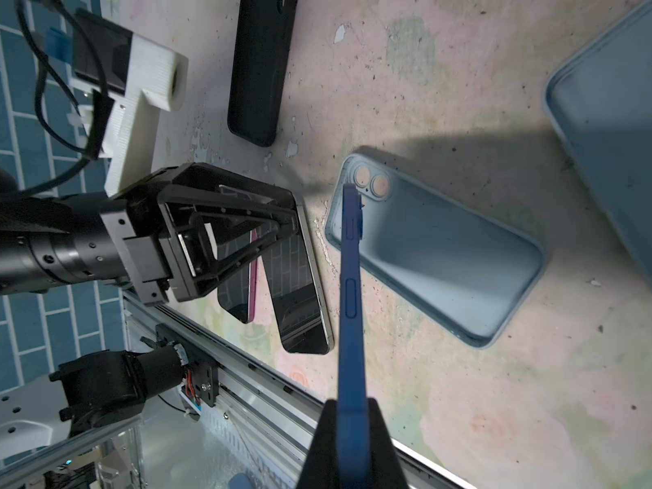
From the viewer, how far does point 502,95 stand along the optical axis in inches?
6.05

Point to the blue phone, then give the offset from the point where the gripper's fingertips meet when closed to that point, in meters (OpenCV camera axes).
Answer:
[349, 275], offset (0.002, -0.043, 0.007)

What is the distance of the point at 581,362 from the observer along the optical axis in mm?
138

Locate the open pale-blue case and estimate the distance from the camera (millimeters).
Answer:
(437, 254), 185 millimeters

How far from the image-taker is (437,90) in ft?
0.580

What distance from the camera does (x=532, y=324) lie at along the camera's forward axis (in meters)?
0.152

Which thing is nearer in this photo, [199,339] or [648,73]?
[648,73]

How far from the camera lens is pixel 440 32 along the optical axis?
0.173m

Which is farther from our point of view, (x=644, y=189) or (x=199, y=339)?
(x=199, y=339)

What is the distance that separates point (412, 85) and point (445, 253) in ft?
0.358

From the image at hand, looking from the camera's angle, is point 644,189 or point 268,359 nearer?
point 644,189

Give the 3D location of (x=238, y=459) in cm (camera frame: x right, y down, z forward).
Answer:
(-12.3, 28.7, 39.1)

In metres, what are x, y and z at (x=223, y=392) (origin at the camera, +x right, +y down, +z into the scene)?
(-0.148, 0.203, 0.406)

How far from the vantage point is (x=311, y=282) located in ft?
0.849

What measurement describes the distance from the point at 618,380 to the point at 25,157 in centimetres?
82.4

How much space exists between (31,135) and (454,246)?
2.407 ft

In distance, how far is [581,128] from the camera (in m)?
0.132

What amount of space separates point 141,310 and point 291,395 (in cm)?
45.0

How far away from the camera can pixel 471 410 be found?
179 mm
